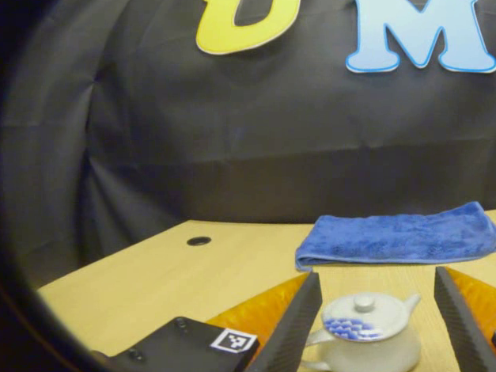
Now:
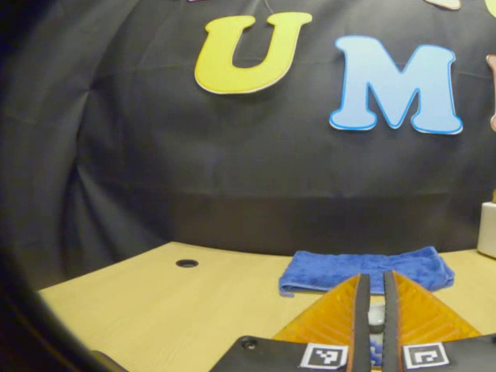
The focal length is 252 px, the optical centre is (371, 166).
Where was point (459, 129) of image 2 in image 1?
[493, 67]
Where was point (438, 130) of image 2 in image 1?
[470, 69]
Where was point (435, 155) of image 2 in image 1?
[469, 96]
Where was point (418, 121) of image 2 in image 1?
[446, 59]
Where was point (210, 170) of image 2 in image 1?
[221, 135]
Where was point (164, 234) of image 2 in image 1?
[178, 213]
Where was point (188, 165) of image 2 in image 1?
[197, 132]
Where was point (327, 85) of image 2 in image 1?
[339, 32]
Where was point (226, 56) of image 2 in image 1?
[228, 19]
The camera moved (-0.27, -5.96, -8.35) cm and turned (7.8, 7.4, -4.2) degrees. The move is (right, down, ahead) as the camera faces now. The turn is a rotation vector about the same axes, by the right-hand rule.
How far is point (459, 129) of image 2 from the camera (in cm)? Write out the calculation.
In image 1: (493, 67)
Lens distortion: too large to triangulate
Estimated depth ≈ 71.9 cm
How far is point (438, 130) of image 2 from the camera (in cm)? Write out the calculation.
In image 1: (470, 69)
Lens distortion: too large to triangulate
Estimated depth ≈ 70.8 cm
